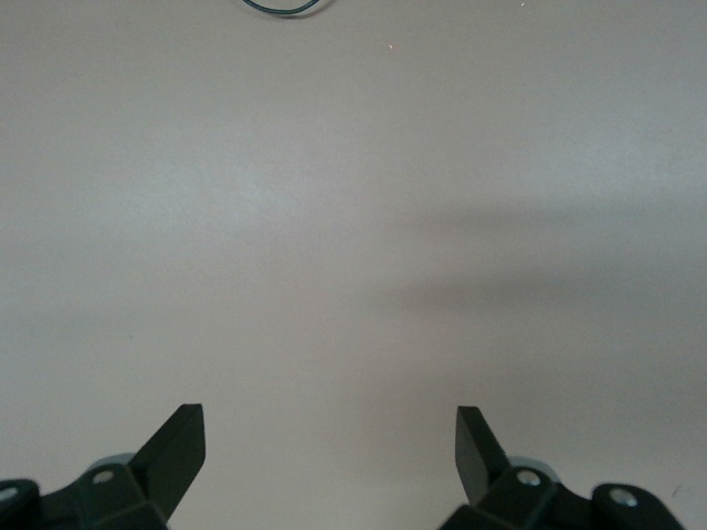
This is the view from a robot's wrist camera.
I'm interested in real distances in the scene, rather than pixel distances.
Could you work out the distance between pixel (317, 214) and pixel (161, 17)? 31 cm
How far back from the lens is pixel (666, 192)? 52 cm
depth from camera for pixel (317, 214) 55 cm
What's the distance from my viewpoint to pixel (450, 400)? 61 cm
distance camera pixel (286, 476) 60 cm
